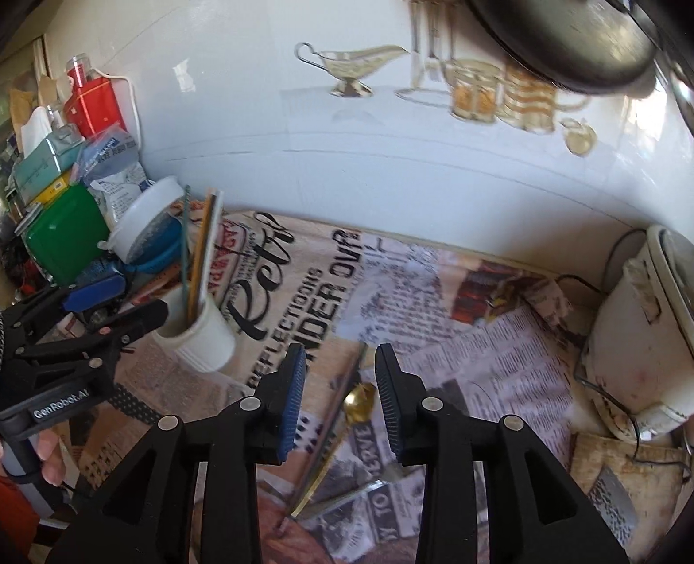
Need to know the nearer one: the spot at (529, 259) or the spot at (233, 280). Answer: the spot at (529, 259)
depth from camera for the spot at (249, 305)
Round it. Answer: 39 centimetres
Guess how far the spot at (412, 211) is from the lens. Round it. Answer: 37 centimetres
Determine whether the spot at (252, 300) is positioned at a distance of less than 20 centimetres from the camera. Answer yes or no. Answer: no
